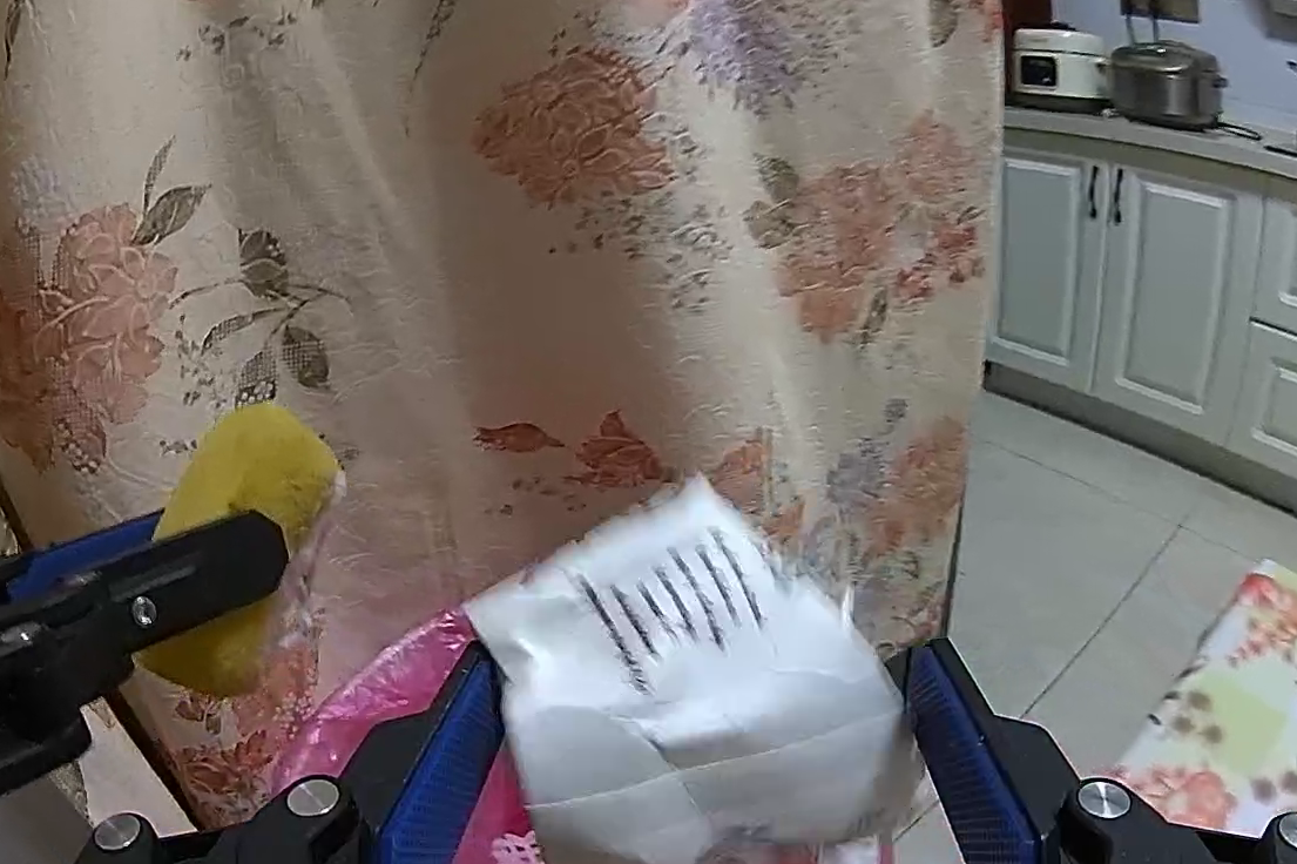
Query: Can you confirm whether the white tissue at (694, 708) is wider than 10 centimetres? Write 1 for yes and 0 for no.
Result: 0
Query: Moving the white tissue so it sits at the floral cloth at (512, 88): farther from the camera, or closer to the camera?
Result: farther
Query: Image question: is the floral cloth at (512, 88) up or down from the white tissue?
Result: up
